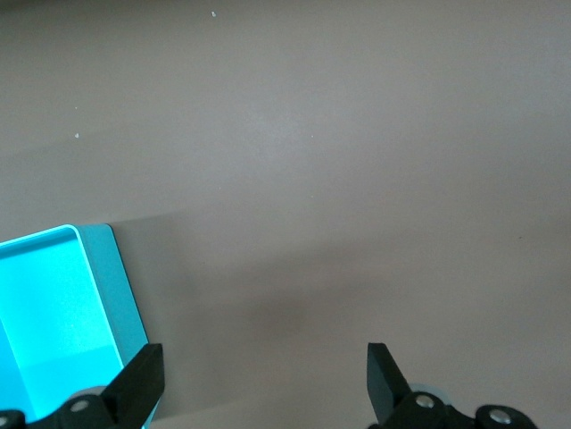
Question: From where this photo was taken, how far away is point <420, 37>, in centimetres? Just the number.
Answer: 52.0

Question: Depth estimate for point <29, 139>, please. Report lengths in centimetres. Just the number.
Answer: 53.3

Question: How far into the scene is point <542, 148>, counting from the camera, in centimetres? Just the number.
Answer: 53.9

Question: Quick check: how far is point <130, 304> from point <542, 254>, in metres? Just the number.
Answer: 0.668

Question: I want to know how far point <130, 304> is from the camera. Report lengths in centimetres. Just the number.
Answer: 54.7

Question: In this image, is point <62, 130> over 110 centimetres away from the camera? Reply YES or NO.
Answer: NO

